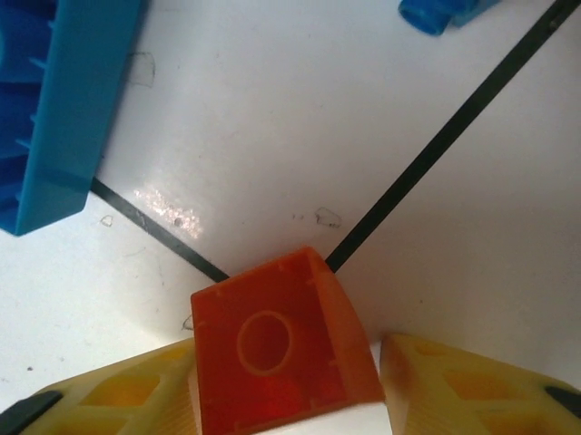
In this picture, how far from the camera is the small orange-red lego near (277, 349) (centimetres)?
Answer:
about 7.5 cm
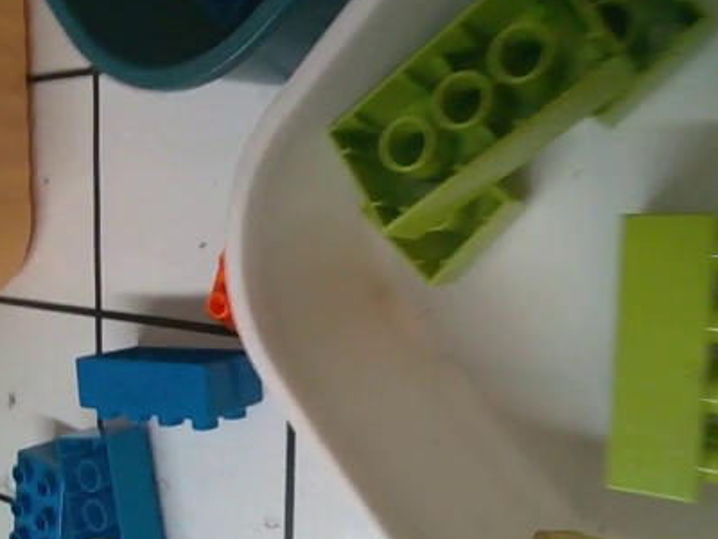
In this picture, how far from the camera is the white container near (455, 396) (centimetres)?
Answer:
about 22.0 cm
